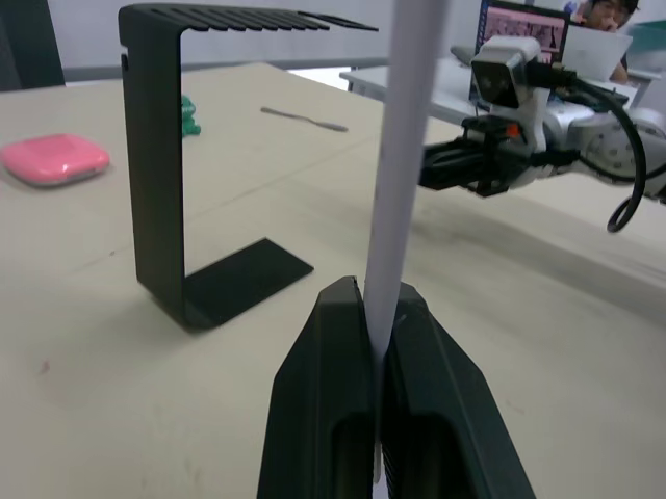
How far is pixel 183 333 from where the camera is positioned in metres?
0.271

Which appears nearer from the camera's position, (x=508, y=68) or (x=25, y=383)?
(x=25, y=383)

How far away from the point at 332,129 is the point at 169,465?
522 mm

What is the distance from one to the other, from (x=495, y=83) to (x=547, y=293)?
0.188 meters

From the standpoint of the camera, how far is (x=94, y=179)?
0.407 meters

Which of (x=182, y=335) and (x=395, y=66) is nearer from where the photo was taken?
(x=395, y=66)

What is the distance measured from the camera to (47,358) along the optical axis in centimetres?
24.0

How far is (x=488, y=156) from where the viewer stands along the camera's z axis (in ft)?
1.204

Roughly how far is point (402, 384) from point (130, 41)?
0.661 ft

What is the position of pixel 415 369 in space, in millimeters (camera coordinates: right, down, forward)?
(13, 18, 62)

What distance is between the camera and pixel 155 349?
0.256m

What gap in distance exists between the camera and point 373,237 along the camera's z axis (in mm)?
63

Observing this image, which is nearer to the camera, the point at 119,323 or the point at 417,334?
the point at 417,334

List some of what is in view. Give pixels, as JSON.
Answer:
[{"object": "stand", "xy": [168, 178]}]

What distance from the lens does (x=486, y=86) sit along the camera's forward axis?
13.67 inches

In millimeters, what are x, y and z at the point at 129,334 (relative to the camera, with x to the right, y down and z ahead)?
(-130, 55, 263)

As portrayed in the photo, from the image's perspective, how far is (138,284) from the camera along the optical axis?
301mm

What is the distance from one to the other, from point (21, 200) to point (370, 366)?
0.415 meters
